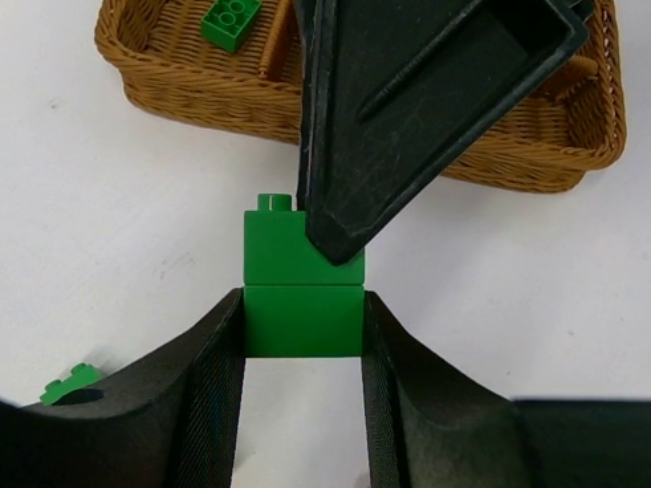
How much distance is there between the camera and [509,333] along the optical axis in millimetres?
371

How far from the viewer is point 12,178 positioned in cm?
37.1

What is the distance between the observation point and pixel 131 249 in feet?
1.18

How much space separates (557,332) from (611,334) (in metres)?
0.04

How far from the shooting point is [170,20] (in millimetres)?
435

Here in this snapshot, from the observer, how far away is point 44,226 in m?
0.36

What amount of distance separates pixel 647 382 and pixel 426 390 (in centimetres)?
36.8

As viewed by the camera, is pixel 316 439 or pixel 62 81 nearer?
pixel 316 439

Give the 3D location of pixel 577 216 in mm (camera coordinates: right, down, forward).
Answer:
(204, -22, 417)

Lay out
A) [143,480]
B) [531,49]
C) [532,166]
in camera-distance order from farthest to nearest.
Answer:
1. [532,166]
2. [531,49]
3. [143,480]

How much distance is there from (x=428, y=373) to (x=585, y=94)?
0.41 meters

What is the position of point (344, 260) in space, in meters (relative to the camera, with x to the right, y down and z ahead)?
(0.005, 0.004, 0.129)

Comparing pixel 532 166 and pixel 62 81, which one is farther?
pixel 62 81

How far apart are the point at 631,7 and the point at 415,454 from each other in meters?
0.62

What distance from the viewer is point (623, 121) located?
0.38 meters

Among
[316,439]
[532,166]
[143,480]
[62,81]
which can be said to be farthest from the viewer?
[62,81]

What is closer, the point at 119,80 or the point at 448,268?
the point at 448,268

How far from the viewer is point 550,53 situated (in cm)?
11.8

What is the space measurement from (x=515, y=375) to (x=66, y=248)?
0.32 m

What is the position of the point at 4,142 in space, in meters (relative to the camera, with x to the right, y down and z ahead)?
(-0.238, -0.075, 0.381)

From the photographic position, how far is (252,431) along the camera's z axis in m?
0.32

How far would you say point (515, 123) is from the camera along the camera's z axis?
0.44 meters

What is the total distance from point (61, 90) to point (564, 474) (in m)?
0.46
